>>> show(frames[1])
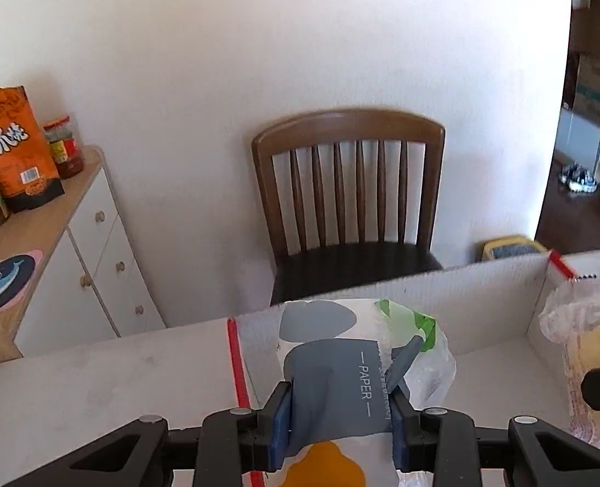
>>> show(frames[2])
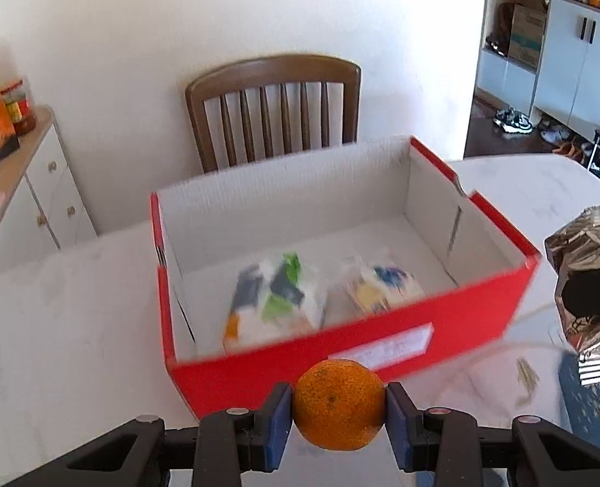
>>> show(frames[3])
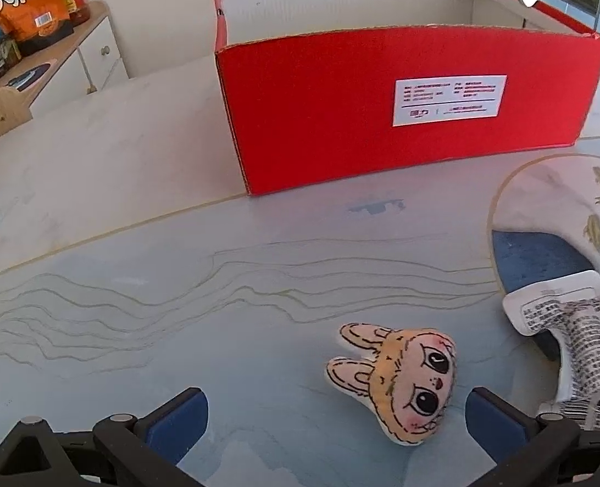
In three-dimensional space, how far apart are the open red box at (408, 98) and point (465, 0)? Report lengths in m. 0.238m
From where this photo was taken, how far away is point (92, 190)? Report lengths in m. 0.321m
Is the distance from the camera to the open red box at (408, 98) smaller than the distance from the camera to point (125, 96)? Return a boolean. true
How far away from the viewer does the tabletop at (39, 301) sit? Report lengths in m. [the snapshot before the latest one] 0.428m
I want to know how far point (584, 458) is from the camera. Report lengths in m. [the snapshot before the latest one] 0.061m
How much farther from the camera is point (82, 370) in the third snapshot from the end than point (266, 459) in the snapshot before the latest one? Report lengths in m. 0.296m
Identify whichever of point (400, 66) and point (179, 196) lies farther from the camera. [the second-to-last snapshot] point (400, 66)
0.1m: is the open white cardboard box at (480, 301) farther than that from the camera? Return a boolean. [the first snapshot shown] true
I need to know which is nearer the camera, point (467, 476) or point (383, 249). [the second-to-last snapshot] point (467, 476)
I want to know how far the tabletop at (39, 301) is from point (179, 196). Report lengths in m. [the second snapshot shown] 0.237m
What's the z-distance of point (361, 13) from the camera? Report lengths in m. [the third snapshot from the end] 0.740m
